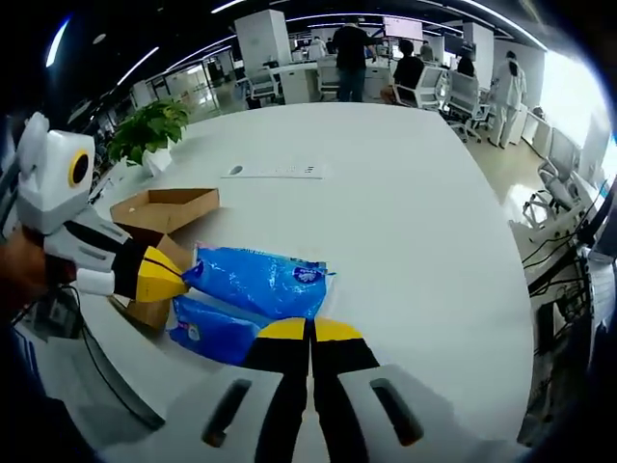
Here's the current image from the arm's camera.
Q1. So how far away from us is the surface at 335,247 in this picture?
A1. Maybe 32.4 centimetres.

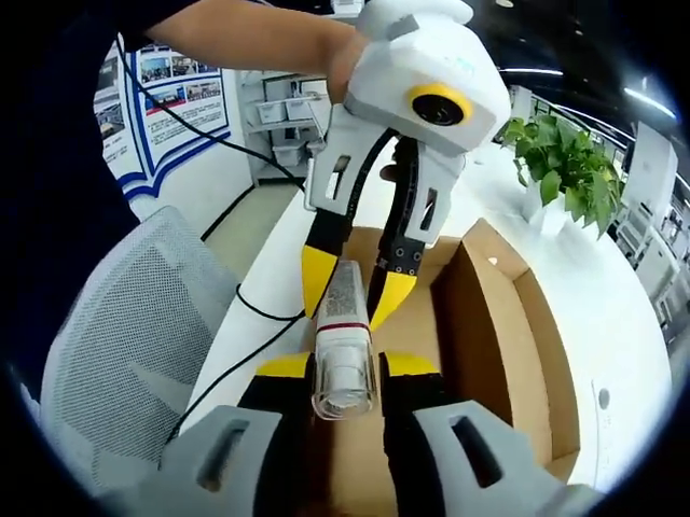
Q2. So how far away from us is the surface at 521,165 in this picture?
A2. Maybe 45.9 centimetres.

